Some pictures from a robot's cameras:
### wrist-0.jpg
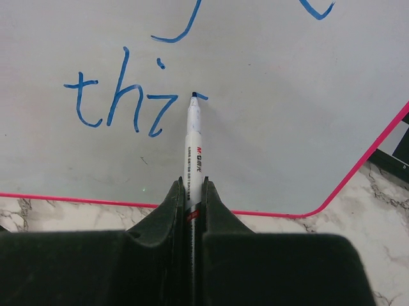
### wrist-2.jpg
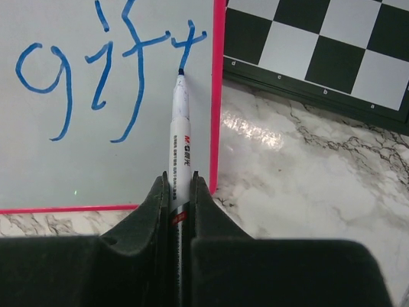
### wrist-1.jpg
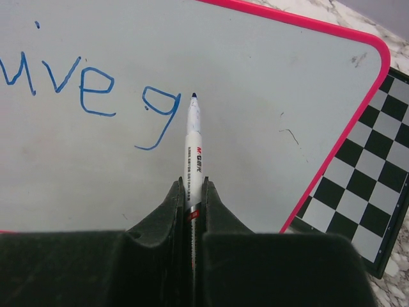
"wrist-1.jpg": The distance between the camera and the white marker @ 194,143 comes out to 5.5 inches.
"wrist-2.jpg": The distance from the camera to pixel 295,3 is 8.6 inches.
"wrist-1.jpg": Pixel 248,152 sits 8.6 inches from the camera.
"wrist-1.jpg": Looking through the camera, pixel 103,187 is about 10.0 inches away.
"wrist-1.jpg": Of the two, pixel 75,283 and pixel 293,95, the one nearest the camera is pixel 75,283.
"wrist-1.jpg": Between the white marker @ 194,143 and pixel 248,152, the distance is 3.5 inches.
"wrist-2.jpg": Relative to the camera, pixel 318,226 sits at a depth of 9.7 inches.
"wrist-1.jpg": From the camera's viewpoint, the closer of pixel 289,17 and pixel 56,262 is pixel 56,262.
